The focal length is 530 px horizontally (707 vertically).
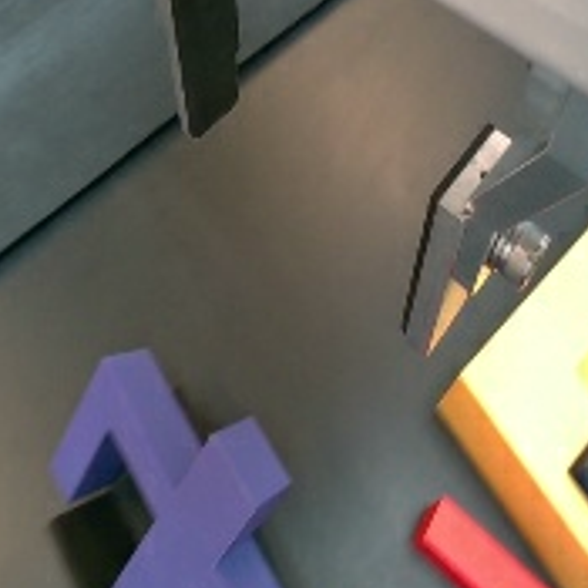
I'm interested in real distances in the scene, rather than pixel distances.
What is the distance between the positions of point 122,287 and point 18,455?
0.100 m

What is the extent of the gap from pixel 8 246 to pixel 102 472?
5.99 inches

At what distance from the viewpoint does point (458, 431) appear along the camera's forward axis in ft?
1.005

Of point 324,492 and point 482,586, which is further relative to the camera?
point 324,492

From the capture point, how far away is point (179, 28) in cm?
14.4

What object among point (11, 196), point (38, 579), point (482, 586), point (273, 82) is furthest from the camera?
point (273, 82)

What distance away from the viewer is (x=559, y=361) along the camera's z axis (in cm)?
27.5

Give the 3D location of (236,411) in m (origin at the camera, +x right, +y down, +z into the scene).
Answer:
(-0.035, 0.054, 0.319)

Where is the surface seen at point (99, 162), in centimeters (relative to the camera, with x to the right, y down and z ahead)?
(-13.4, -6.8, 35.8)

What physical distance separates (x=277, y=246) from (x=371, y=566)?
16.1 cm

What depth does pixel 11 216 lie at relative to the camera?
340 millimetres

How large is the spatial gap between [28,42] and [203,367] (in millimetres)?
190

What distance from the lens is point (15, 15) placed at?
0.323 m

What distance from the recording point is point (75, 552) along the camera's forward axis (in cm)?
26.0

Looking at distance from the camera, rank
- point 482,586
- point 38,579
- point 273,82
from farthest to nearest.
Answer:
point 273,82 > point 38,579 > point 482,586

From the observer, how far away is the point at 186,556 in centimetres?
23.0

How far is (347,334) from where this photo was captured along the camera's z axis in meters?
0.336

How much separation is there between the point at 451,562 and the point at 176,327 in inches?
7.55

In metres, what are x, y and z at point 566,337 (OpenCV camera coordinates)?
(0.144, 0.017, 0.279)

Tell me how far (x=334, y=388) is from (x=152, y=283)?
0.130 m

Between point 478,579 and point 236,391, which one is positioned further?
point 236,391

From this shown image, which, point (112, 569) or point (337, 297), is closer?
point (112, 569)

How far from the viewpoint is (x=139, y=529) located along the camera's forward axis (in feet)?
0.954
